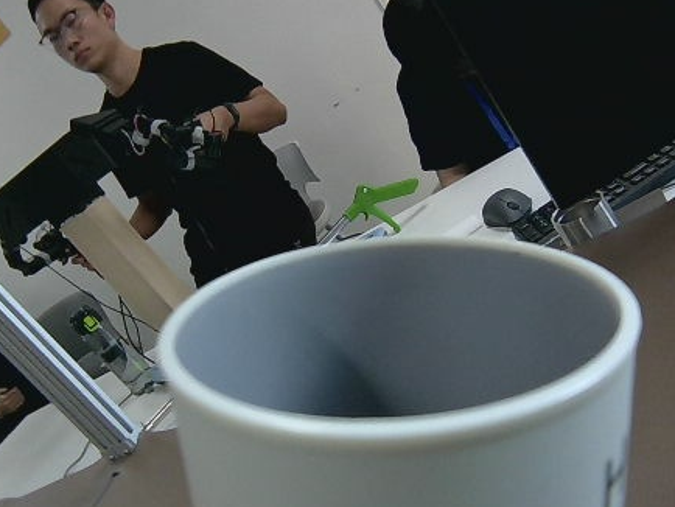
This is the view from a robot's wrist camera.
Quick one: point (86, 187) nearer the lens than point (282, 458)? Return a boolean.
False
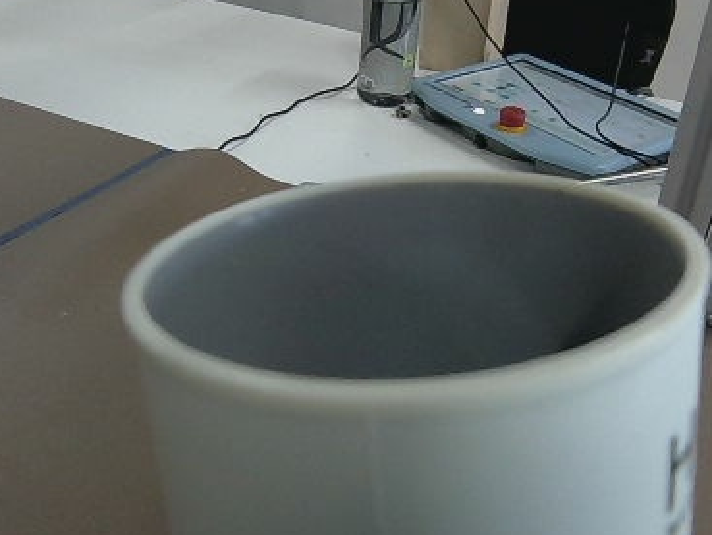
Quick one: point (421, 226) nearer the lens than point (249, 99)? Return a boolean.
True
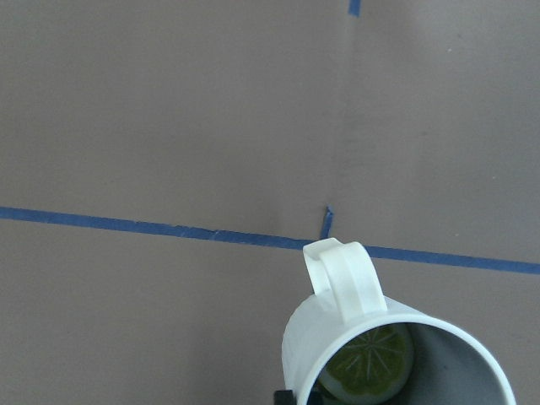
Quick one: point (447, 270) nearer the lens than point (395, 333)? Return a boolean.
False
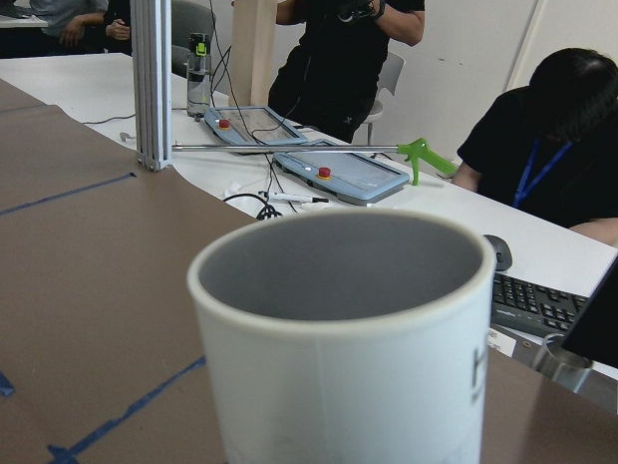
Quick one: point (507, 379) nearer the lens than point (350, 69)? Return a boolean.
True
